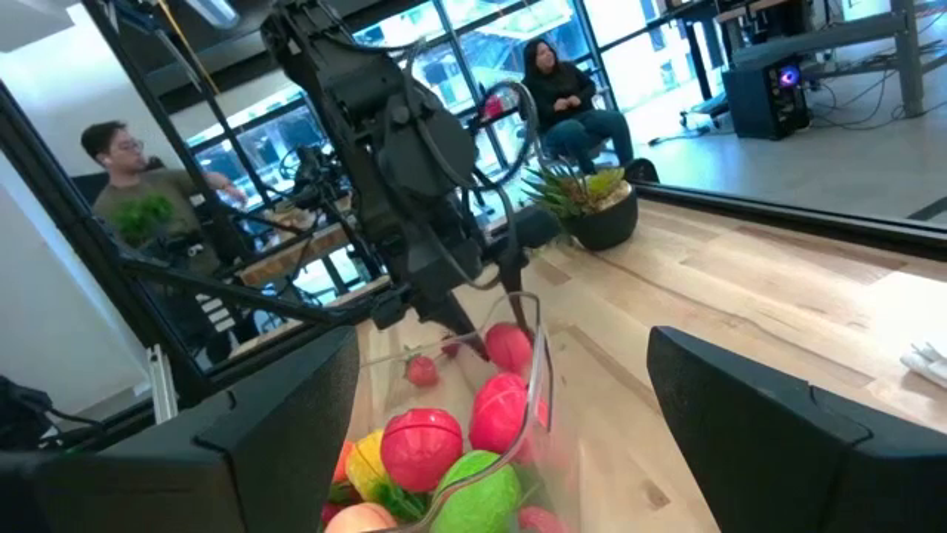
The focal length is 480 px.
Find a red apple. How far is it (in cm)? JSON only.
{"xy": [422, 438], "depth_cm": 30.8}
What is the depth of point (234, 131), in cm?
376.6
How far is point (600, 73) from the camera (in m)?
3.953
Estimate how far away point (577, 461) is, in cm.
32.0
